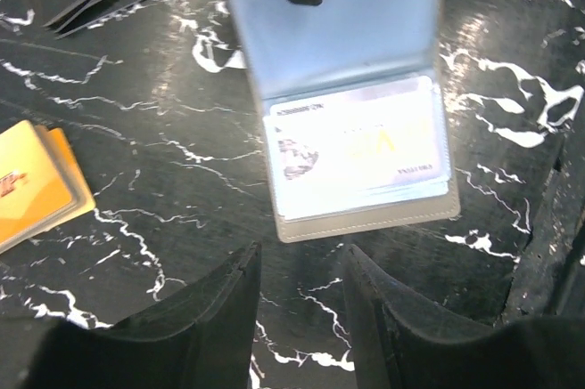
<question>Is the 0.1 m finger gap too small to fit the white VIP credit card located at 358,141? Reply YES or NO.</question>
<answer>NO</answer>
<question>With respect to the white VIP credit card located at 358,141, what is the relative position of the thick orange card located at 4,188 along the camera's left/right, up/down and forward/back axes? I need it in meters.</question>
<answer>left by 0.208 m; down by 0.025 m; forward by 0.016 m</answer>
